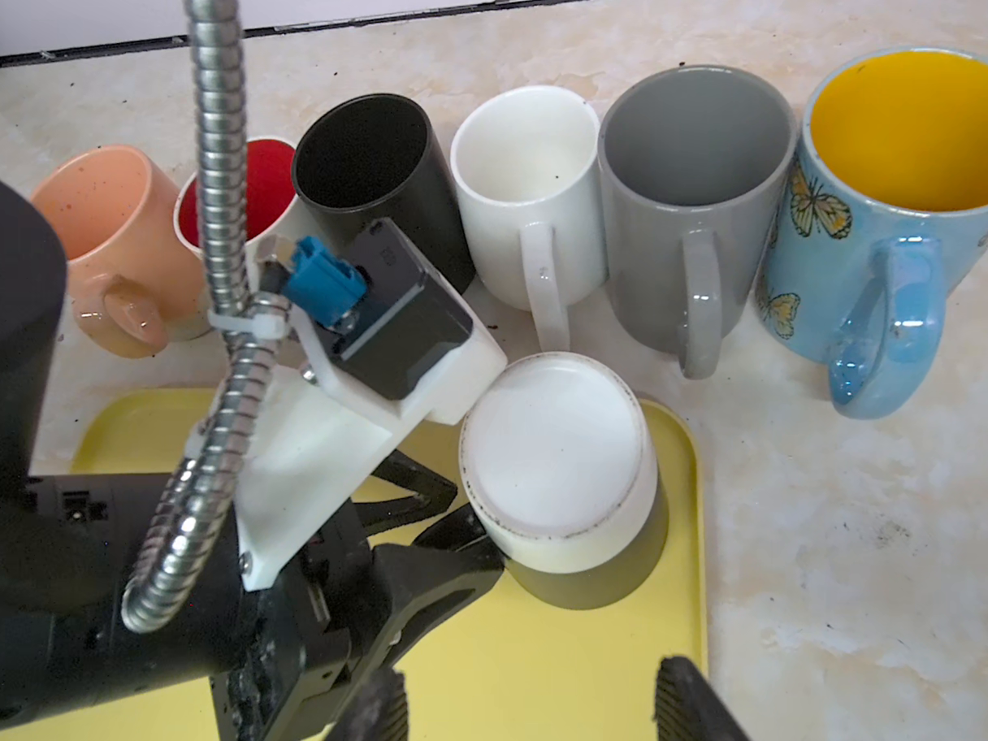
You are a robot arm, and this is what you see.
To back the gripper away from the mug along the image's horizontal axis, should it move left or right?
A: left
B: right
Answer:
A
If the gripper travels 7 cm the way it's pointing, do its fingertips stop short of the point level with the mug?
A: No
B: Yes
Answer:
B
